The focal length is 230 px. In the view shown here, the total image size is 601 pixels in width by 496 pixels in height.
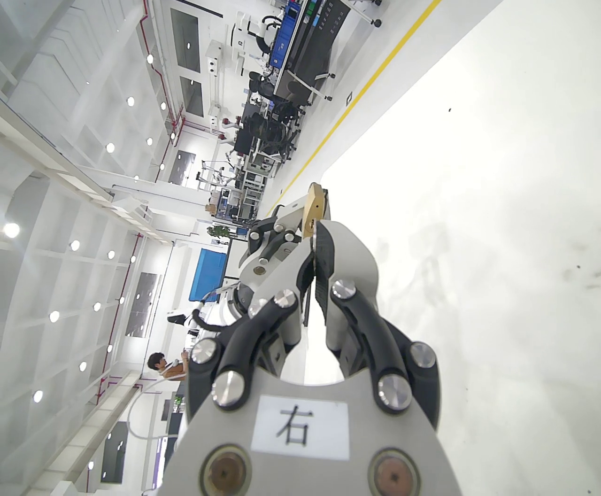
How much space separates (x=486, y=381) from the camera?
202 mm

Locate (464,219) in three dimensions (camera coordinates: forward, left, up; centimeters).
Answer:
(26.0, -19.6, 1.8)

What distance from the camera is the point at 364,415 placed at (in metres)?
0.064

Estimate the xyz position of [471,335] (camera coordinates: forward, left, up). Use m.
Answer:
(0.228, -0.183, -0.107)

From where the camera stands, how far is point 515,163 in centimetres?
21.5

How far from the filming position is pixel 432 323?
0.905ft

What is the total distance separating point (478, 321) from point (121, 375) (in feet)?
28.862

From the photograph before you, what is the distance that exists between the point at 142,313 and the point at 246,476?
26.572ft

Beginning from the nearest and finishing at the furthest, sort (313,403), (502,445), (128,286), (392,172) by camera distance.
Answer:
(313,403), (502,445), (392,172), (128,286)

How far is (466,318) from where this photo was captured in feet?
0.775

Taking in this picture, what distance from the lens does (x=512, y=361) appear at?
185 millimetres

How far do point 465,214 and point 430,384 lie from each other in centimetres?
25.0

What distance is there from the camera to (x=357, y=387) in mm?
72

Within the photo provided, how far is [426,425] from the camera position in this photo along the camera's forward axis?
0.062 m

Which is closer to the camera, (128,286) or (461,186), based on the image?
(461,186)

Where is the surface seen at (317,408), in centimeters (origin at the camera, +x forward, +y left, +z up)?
(6.5, -0.5, -5.3)

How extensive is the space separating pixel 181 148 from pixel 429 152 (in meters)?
8.422

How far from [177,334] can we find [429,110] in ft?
25.580

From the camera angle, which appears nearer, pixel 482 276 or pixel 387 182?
pixel 482 276

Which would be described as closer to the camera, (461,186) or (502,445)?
(502,445)

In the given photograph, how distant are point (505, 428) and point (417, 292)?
165 millimetres

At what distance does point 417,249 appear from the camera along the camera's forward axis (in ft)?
1.051

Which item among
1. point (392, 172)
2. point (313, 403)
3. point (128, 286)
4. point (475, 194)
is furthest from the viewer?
point (128, 286)
